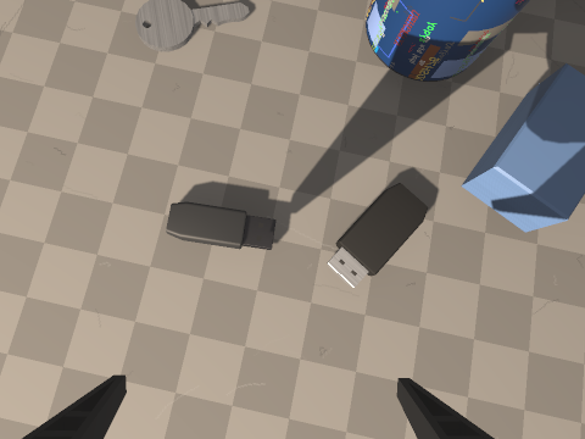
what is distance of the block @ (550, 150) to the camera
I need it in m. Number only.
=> 0.168
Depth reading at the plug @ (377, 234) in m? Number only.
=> 0.172
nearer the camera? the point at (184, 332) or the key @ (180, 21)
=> point at (184, 332)
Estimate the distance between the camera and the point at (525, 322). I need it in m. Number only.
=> 0.179
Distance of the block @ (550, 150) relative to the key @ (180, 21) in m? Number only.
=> 0.160
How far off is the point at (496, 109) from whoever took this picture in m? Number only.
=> 0.198
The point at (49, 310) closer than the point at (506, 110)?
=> yes
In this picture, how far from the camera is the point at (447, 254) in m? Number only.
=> 0.181
